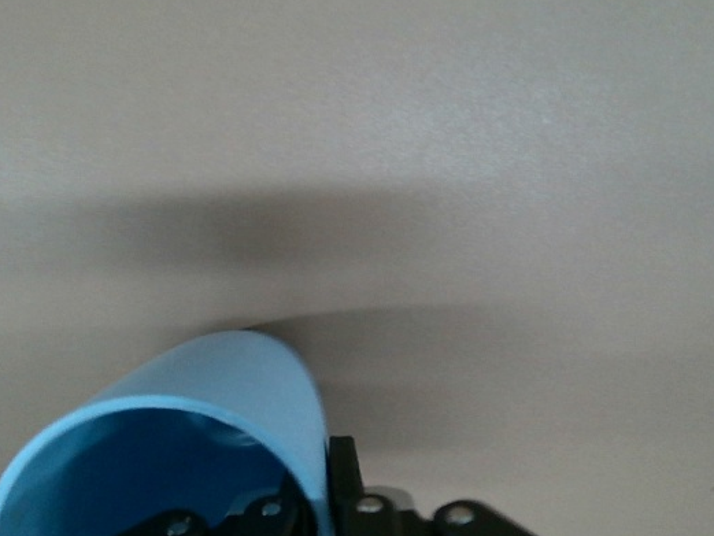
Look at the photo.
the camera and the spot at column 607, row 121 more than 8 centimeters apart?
Yes
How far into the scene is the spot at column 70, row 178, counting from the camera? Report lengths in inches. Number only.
8
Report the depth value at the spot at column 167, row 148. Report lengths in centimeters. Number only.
20
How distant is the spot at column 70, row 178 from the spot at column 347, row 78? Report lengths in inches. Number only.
5
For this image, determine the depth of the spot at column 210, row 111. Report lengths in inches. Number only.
8
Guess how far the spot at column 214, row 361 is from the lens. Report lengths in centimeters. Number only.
15
